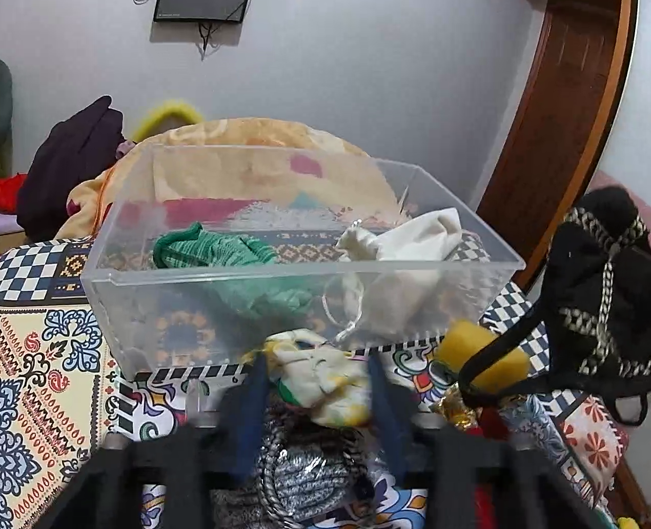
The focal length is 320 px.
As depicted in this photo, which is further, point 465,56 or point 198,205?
point 465,56

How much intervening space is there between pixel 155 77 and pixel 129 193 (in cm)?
141.5

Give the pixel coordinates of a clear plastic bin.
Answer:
(124, 288)

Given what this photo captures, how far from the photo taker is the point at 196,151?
0.226 meters

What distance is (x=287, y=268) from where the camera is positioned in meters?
0.131

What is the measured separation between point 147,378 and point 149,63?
4.904ft

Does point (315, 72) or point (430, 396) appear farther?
point (315, 72)

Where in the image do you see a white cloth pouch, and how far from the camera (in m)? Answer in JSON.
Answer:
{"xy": [401, 248], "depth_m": 0.246}

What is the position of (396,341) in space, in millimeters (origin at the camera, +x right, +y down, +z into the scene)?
(48, 52, 206)

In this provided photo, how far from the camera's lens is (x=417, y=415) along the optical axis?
0.078 m

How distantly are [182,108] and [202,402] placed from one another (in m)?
1.483

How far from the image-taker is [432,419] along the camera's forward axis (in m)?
0.075

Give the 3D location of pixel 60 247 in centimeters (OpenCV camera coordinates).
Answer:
(-23.1, -1.8, 20.3)

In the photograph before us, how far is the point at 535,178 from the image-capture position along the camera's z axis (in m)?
1.730

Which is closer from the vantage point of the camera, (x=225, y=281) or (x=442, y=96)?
(x=225, y=281)

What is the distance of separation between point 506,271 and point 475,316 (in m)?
0.049

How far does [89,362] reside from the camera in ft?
0.461

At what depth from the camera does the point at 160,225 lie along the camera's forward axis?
0.234m

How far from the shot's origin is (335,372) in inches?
4.13
